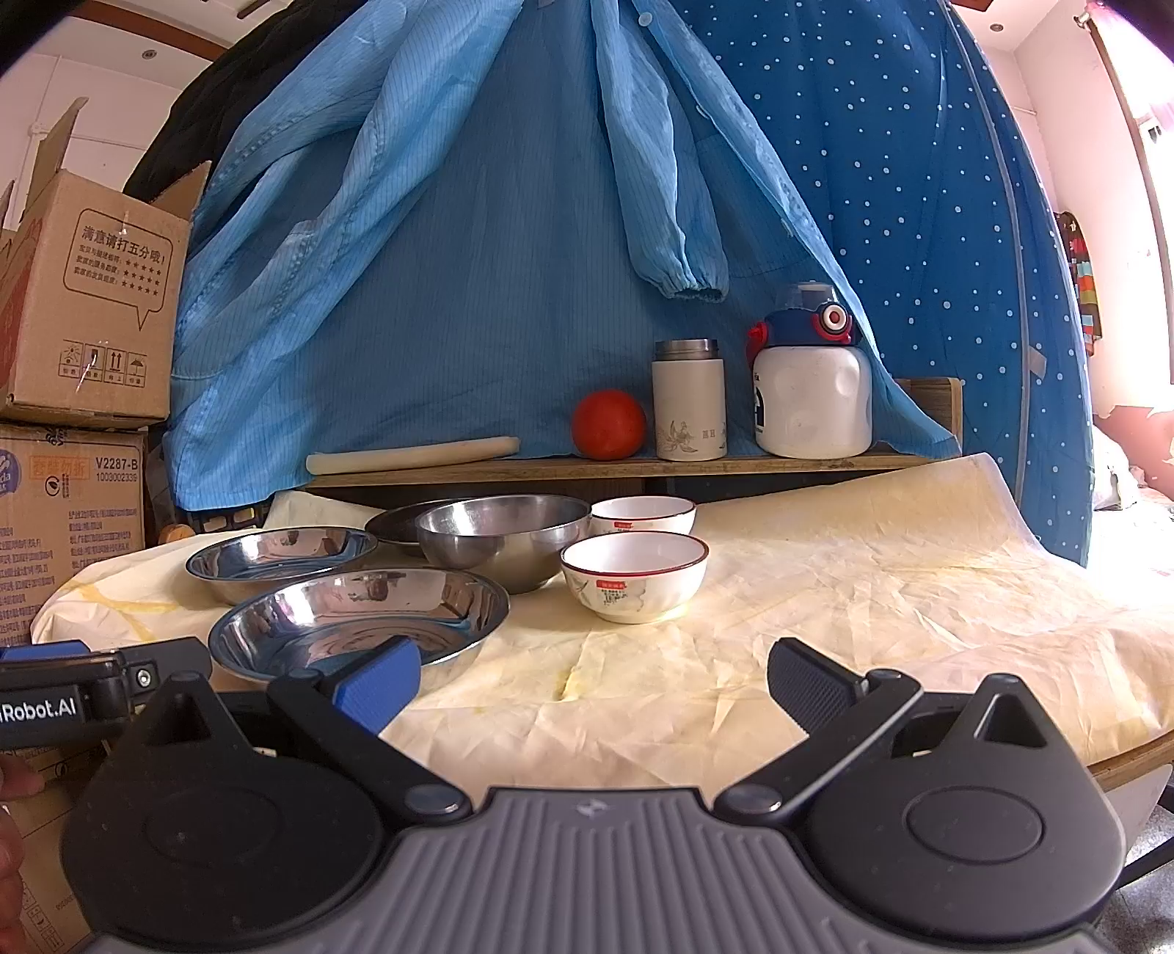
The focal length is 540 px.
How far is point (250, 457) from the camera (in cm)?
48.2
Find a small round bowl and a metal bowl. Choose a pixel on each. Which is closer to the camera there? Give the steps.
Small round bowl: pixel (642, 574), depth ≈ 28.3 cm
Metal bowl: pixel (511, 538), depth ≈ 32.7 cm
Compare the depths: 28.3 < 32.7
Closer: small round bowl
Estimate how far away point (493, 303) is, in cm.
53.9
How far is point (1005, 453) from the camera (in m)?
0.477
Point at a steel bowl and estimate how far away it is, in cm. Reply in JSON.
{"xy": [312, 624], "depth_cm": 28.2}
